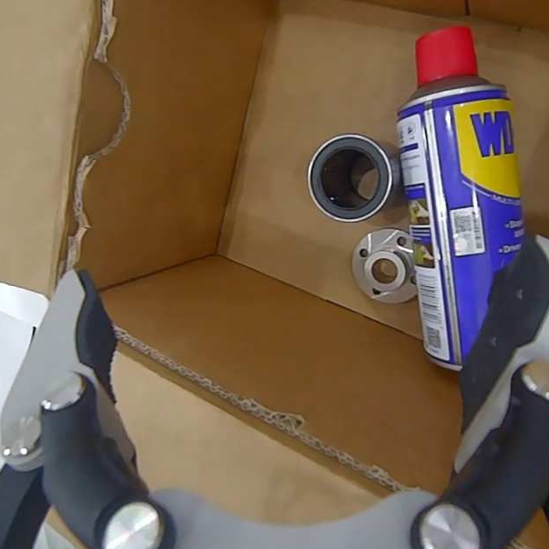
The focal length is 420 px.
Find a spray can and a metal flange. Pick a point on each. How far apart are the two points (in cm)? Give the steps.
Spray can: at (463, 189), depth ≈ 22.5 cm
Metal flange: at (386, 266), depth ≈ 30.9 cm
Offset in the image plane ≈ 5.3 cm
Depth offset = 30.9 − 22.5 = 8.4 cm
Total distance = √(offset in the image plane² + depth offset²) = √(5.3² + 8.4²) = 9.9 cm
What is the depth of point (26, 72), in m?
0.213
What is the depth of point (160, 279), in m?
0.307
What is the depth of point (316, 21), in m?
0.302
